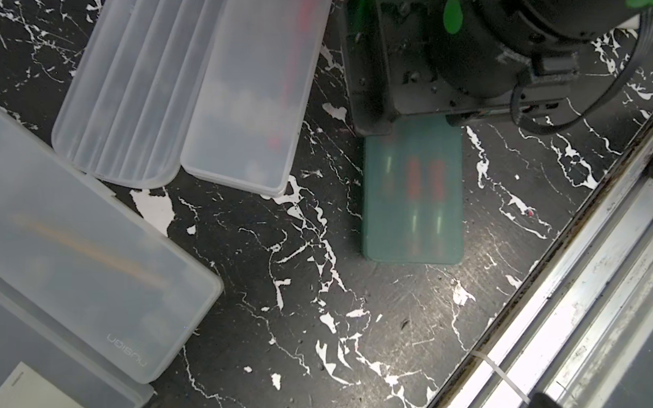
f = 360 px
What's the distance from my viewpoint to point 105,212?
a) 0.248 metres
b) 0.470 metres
a
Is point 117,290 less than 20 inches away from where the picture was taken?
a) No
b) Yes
b
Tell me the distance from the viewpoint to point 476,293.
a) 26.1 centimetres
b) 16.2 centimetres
a
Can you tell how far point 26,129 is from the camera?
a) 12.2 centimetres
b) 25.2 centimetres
b
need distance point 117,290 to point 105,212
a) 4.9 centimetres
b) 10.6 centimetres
a
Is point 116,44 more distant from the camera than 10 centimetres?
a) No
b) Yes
b
